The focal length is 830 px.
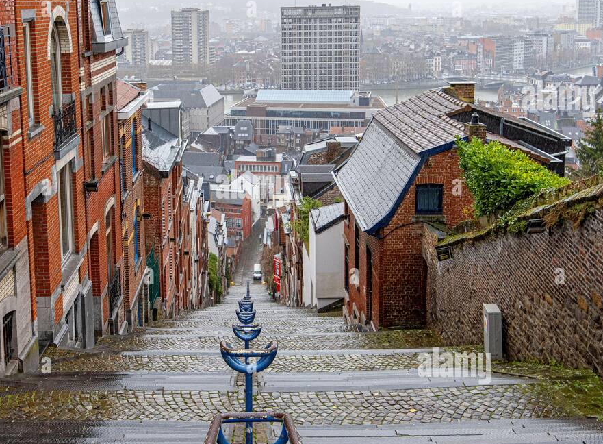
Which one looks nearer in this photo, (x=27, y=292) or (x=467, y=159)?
(x=27, y=292)

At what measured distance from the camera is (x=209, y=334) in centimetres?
2134

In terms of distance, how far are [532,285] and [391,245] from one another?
831cm

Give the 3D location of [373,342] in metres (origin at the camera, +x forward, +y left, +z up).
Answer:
(19.50, -1.67, -2.79)

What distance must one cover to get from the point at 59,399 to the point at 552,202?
7913 millimetres

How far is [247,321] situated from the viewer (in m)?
15.1

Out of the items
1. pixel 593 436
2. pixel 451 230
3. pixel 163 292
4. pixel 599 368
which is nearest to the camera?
pixel 593 436

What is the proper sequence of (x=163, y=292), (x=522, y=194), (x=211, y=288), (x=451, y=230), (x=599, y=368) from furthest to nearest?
(x=211, y=288)
(x=163, y=292)
(x=451, y=230)
(x=522, y=194)
(x=599, y=368)

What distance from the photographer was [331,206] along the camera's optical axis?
3319 centimetres

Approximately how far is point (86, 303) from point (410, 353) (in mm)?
7428

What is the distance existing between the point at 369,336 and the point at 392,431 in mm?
11903

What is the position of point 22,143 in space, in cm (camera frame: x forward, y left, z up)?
(1287, 438, 123)

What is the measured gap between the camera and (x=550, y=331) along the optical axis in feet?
41.4

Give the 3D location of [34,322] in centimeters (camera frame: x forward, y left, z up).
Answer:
(1401, 457, -172)

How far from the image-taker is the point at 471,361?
1444cm

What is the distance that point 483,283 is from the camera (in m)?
16.3

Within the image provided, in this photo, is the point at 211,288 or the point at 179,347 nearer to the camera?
the point at 179,347

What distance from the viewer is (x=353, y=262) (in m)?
27.5

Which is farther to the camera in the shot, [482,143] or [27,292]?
[482,143]

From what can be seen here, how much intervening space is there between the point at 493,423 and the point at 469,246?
8.41m

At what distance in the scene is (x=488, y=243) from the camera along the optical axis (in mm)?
15986

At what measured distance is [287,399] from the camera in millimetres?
10639

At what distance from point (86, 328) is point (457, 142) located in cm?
930
